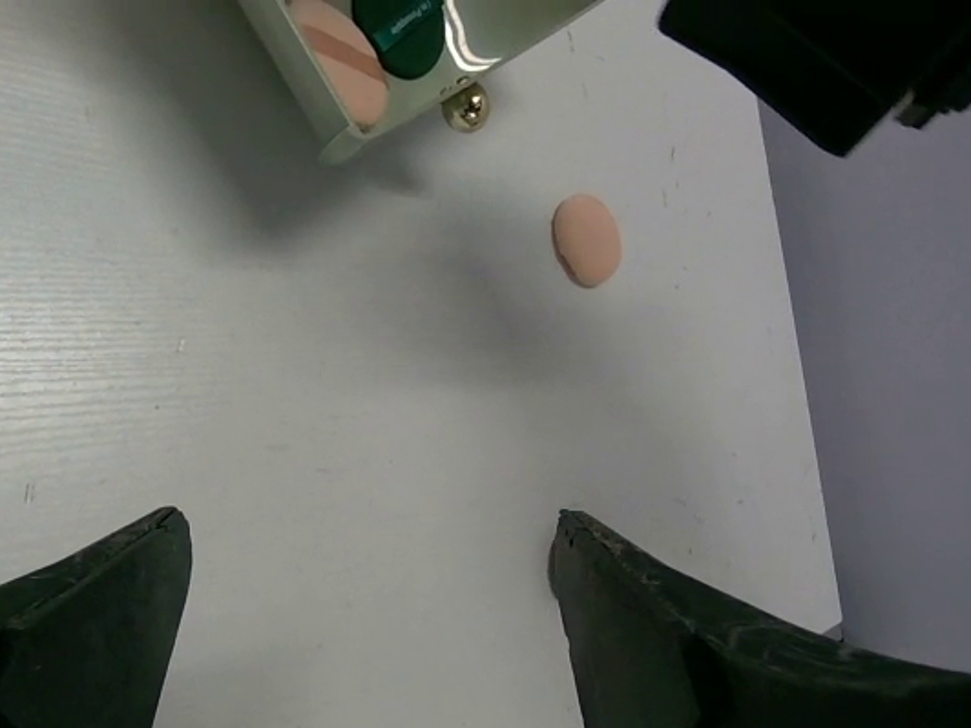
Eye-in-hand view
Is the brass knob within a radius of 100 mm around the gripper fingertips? No.
